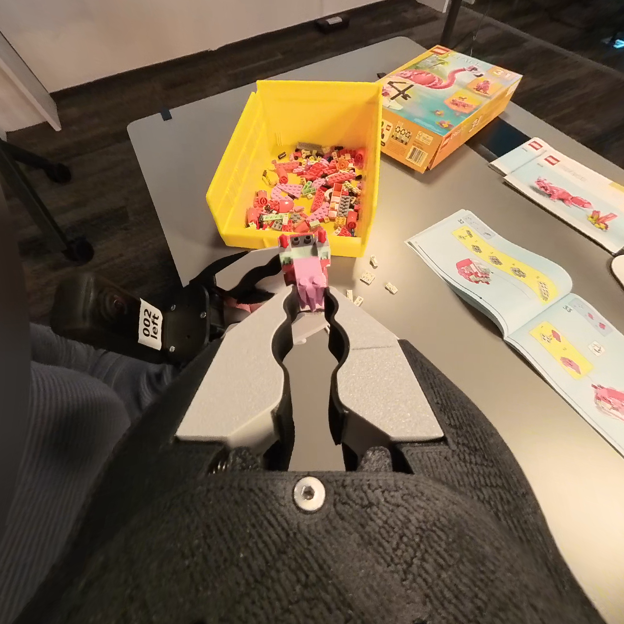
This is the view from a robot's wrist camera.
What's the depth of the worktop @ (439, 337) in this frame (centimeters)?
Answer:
It's roughly 34.2cm from the lens.
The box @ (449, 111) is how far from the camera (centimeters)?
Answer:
It's about 44.8cm away.
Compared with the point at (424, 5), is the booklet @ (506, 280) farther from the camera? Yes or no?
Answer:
No.
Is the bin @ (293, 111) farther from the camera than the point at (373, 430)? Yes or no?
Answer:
Yes.
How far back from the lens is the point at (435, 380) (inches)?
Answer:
That's 3.1in.
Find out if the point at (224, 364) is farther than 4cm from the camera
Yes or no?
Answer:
Yes.
